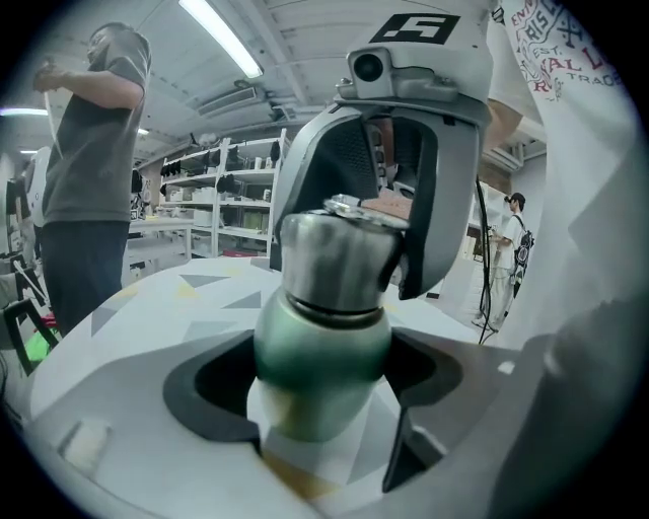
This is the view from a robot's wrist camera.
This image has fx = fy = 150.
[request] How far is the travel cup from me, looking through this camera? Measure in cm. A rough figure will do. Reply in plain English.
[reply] Along the camera's viewing axis, the travel cup is 7 cm out.
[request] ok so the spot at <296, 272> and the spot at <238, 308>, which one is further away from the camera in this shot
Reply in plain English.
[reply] Between the spot at <296, 272> and the spot at <238, 308>, the greater distance from the camera belongs to the spot at <238, 308>.
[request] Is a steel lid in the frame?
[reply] Yep
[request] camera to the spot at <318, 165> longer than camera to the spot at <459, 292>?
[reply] Nope
